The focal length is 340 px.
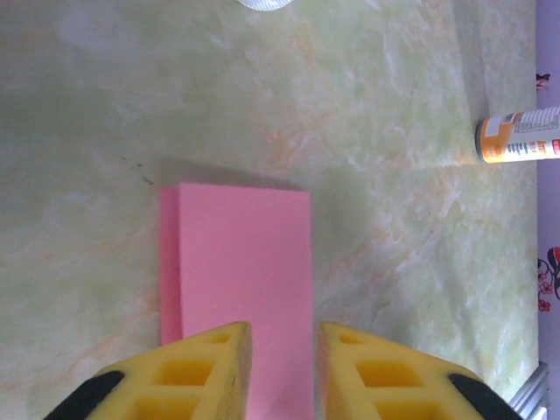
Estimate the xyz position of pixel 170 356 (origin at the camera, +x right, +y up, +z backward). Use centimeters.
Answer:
(-2.3, -3.1, -7.1)

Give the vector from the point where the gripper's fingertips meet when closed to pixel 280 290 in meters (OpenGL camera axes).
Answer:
(-0.001, -0.020, -0.117)

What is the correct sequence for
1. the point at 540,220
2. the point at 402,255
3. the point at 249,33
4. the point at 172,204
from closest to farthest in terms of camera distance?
the point at 172,204, the point at 249,33, the point at 402,255, the point at 540,220

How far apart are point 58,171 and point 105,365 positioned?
0.289 feet

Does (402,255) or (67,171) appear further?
(402,255)

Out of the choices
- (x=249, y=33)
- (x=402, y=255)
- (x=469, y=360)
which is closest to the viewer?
(x=249, y=33)

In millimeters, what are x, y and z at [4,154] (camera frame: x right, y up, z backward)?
(-106, 21, -131)

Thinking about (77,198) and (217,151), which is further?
(217,151)

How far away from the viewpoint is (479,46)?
0.40 meters

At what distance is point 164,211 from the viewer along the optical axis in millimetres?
170

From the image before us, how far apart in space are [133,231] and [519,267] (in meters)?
0.54

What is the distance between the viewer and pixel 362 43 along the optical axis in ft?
0.86

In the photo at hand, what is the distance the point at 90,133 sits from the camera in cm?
14.9

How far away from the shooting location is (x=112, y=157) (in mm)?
154

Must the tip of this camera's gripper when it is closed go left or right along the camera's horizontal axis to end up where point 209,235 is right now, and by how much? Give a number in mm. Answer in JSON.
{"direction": "left", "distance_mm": 38}

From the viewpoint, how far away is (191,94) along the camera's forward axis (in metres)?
0.18

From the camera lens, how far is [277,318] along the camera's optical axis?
8.26 inches

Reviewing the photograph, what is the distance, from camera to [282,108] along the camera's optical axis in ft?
0.71

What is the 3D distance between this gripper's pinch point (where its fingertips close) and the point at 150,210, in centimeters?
9.9

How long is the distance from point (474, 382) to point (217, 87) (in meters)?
0.17

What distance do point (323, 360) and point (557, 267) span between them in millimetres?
667

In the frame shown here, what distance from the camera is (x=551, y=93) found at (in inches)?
21.90

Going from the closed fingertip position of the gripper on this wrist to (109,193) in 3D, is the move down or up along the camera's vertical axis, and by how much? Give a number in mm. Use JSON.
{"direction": "up", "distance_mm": 37}

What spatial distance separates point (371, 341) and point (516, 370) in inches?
22.43

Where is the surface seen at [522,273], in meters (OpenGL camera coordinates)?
(0.363, -0.095, -0.509)

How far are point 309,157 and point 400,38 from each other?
6.14 inches

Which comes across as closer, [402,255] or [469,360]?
[402,255]
